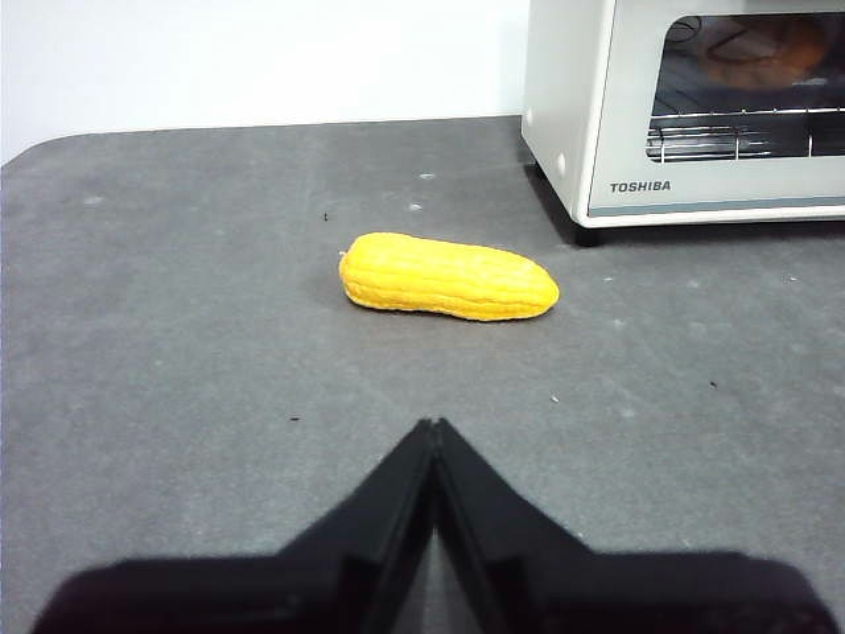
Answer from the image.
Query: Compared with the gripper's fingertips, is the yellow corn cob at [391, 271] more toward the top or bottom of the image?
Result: Top.
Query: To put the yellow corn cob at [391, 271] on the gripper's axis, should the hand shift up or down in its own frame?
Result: Down.
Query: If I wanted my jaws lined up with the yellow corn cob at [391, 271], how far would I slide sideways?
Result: Left by 0.026 m.
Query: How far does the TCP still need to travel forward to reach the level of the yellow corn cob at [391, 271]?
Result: Approx. 0.240 m.
